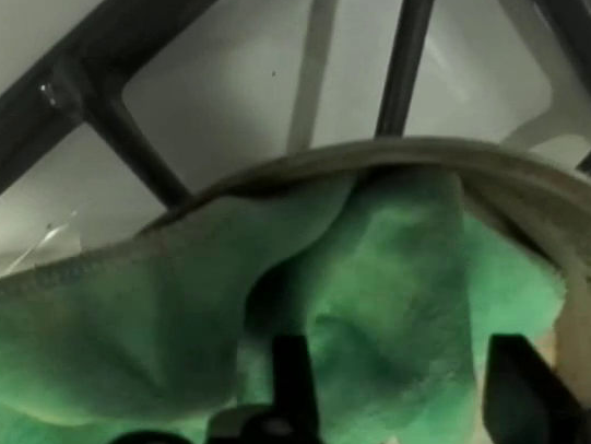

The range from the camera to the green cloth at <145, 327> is 0.149 m.
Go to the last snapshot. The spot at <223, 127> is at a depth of 0.260 m.
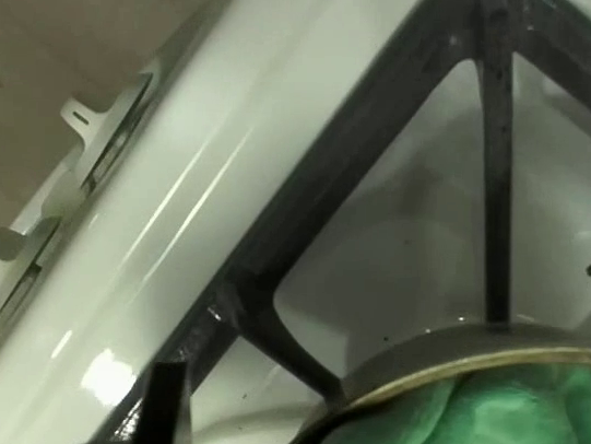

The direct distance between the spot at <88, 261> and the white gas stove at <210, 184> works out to 0.050 m.
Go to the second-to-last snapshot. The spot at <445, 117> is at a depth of 0.274 m.
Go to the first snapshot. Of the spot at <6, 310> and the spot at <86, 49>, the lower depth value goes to the spot at <6, 310>.
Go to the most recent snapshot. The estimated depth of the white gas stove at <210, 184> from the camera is 0.264 m.
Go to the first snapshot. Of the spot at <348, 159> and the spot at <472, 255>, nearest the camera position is the spot at <348, 159>.
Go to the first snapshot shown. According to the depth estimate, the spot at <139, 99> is 0.247 m from the camera.
